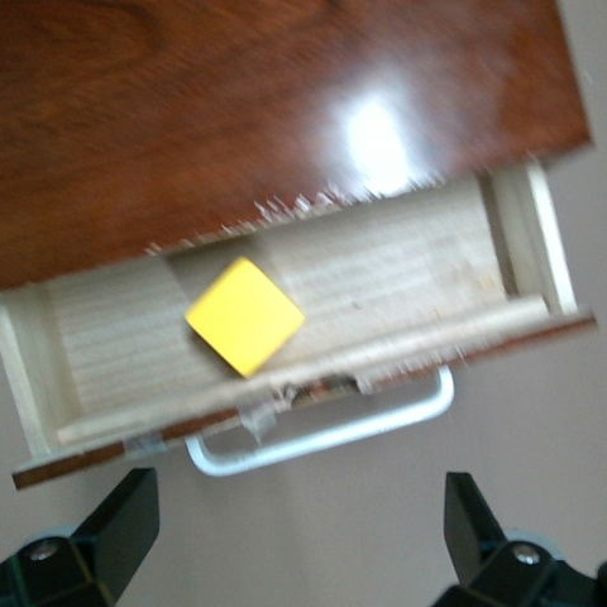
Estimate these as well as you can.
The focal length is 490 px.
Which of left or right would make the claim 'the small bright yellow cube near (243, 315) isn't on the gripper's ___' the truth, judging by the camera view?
right
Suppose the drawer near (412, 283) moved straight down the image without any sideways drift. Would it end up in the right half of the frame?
yes
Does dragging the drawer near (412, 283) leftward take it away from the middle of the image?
no
